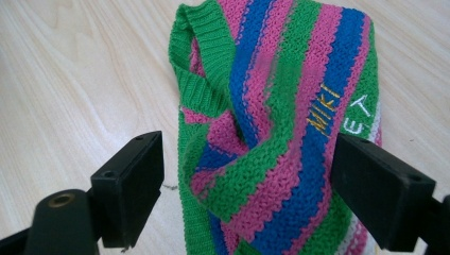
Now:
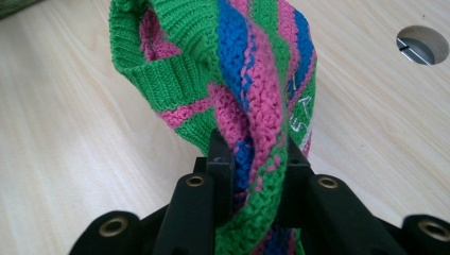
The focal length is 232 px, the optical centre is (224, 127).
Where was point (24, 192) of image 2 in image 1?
out of view
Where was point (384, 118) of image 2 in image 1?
[445, 99]
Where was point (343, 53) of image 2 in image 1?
[383, 9]
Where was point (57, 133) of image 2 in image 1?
[19, 136]
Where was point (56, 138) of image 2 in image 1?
[18, 143]
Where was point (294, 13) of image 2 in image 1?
moved
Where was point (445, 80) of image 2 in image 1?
out of view
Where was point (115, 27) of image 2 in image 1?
moved
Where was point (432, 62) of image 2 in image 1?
out of view
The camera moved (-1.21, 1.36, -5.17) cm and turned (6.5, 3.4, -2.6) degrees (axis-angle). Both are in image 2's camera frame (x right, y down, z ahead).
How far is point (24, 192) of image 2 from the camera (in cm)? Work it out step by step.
Match in image 1: out of view, so can't triangulate
Depth ≈ 20.2 cm
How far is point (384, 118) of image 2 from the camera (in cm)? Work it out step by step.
Match in image 1: (445, 99)
Lens distortion: small
With the camera's turn undone = (445, 99) rotated by (-6.5, -3.4, 2.6) degrees = (420, 135)
Disparity in x = 420 − 384 = 36 px
Pixels from centre = 420 − 224 = 196 px
Depth = (focal length × move right − pixels from centre × move ahead) / disparity = (232 × (-1.21) − 196 × (-5.17)) / 36 = (-280.72 − (-1013.32)) / 36 = 732.6 / 36 = 20.4 cm
